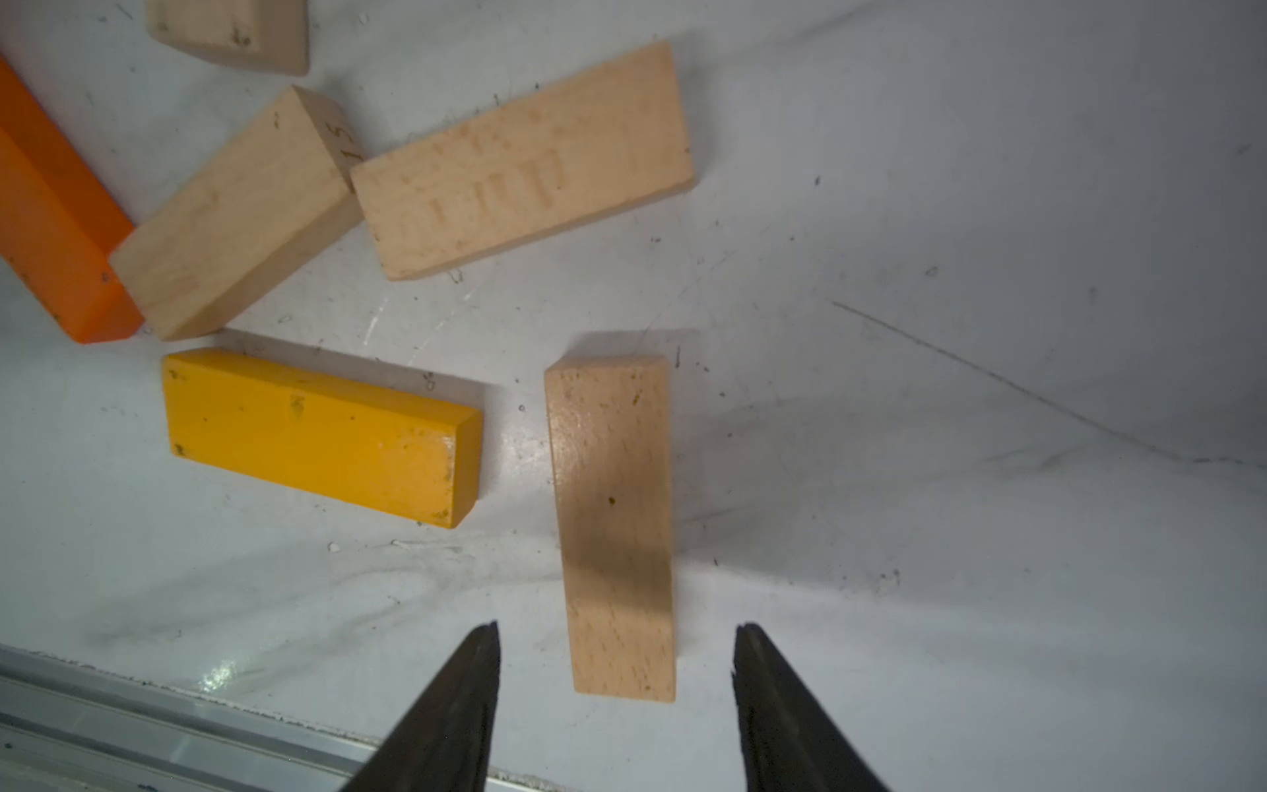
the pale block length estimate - 9 centimeters.
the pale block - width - 3 centimeters.
